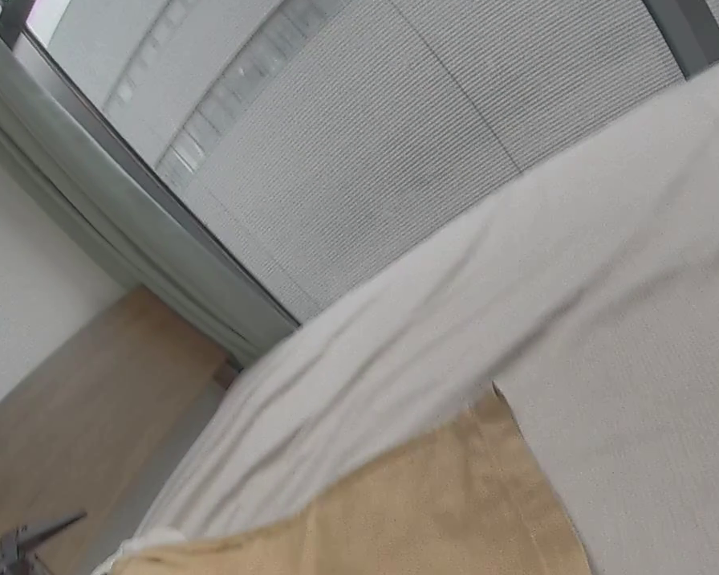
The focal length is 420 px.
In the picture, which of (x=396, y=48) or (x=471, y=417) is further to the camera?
(x=396, y=48)

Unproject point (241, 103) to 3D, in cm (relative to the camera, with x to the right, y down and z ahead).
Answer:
(-36.3, -55.8, 126.2)

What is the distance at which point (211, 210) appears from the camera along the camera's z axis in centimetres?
142.0

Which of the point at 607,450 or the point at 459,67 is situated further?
the point at 459,67

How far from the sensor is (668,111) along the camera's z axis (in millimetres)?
598

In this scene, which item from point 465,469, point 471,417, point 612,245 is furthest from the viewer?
point 612,245

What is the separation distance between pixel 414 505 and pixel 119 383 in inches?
44.99

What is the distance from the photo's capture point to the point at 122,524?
2.885ft

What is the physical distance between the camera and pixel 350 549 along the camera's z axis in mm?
263

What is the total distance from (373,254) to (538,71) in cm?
69.3

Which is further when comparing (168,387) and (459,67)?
(168,387)

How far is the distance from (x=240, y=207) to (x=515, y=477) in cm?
130.6

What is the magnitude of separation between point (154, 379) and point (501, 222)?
107.1cm

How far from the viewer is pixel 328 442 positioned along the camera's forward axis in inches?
17.89

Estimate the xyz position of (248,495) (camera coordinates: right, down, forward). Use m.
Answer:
(-0.161, 0.271, 0.519)

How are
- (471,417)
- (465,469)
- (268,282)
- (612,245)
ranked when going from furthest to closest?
(268,282), (612,245), (471,417), (465,469)

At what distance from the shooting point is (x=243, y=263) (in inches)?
57.09

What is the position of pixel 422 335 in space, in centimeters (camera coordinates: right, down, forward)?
(7.7, 5.7, 50.9)

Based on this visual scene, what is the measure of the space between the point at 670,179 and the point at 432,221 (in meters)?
0.825

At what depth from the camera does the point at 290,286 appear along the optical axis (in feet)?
4.692

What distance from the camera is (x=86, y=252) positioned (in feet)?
4.489

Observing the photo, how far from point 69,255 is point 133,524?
90.9 centimetres

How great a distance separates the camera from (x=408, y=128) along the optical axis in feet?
3.823
